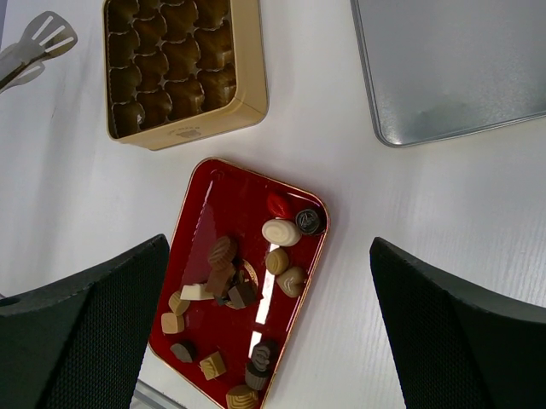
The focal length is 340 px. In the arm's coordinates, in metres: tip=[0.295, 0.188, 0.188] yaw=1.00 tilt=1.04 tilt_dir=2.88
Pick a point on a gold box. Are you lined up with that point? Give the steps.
Gold box: at (246, 104)
Where the gripper would land if it went straight down: (360, 239)
Error right in the image ≈ -0.093 m
Error up in the image ≈ 0.126 m
Image right, in the arm's axes = (cos(yaw), sin(yaw)) = (cos(1.00), sin(1.00)) = (0.540, 0.841)
Image up, in the arm's axes = (-sin(yaw), cos(yaw)) = (-0.841, 0.540)
Move = error right * image right + error up * image up = -0.093 * (0.540, 0.841) + 0.126 * (-0.841, 0.540) = (-0.156, -0.010) m
New position = tip + move = (0.295, 0.188) + (-0.156, -0.010) = (0.139, 0.178) m
Length of the move = sqrt((-0.156)^2 + (-0.010)^2) = 0.156 m
Lined up (within 0.02 m)? 0.156 >= 0.02, so no
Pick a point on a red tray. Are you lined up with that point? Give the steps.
Red tray: at (203, 223)
Where the gripper would land if it went straight down: (360, 239)
Error right in the image ≈ -0.176 m
Error up in the image ≈ 0.015 m
Image right, in the arm's axes = (cos(yaw), sin(yaw)) = (cos(1.00), sin(1.00)) = (0.540, 0.841)
Image up, in the arm's axes = (-sin(yaw), cos(yaw)) = (-0.841, 0.540)
Move = error right * image right + error up * image up = -0.176 * (0.540, 0.841) + 0.015 * (-0.841, 0.540) = (-0.108, -0.140) m
New position = tip + move = (0.295, 0.188) + (-0.108, -0.140) = (0.187, 0.048) m
Length of the move = sqrt((-0.108)^2 + (-0.140)^2) = 0.177 m
Lined up (within 0.02 m)? 0.177 >= 0.02, so no
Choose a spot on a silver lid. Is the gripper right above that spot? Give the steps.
Silver lid: at (461, 68)
Where the gripper would land if it went straight down: (360, 239)
Error right in the image ≈ 0.086 m
Error up in the image ≈ 0.140 m
Image right, in the arm's axes = (cos(yaw), sin(yaw)) = (cos(1.00), sin(1.00)) = (0.540, 0.841)
Image up, in the arm's axes = (-sin(yaw), cos(yaw)) = (-0.841, 0.540)
Move = error right * image right + error up * image up = 0.086 * (0.540, 0.841) + 0.140 * (-0.841, 0.540) = (-0.071, 0.148) m
New position = tip + move = (0.295, 0.188) + (-0.071, 0.148) = (0.224, 0.336) m
Length of the move = sqrt((-0.071)^2 + 0.148^2) = 0.164 m
Lined up (within 0.02 m)? 0.164 >= 0.02, so no
